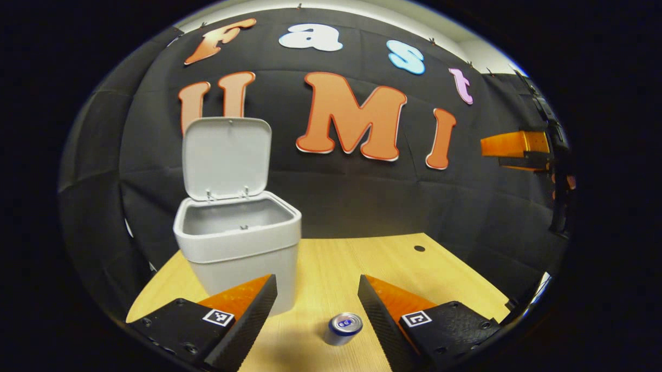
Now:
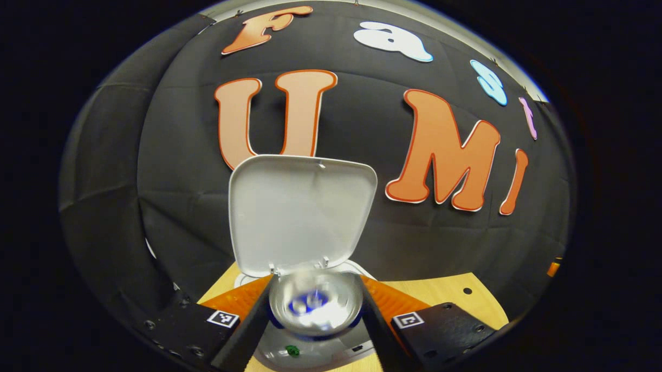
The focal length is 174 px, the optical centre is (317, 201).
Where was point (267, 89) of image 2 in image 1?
[213, 88]
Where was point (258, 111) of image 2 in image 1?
[207, 104]
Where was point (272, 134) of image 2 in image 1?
hidden
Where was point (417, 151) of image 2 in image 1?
[317, 114]
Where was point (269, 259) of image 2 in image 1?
[207, 186]
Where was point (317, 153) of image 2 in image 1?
hidden
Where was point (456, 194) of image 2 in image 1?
[363, 144]
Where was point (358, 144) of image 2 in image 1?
[271, 116]
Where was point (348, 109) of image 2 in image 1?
[264, 94]
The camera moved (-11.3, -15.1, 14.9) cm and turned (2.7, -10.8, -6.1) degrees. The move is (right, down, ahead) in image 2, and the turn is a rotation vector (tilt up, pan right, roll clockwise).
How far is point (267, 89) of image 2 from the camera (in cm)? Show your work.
Same point in image 1: (213, 88)
Lens distortion: too large to triangulate
Estimated depth ≈ 33.9 cm
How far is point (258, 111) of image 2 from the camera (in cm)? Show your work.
Same point in image 1: (207, 104)
Lens distortion: too large to triangulate
Estimated depth ≈ 36.3 cm
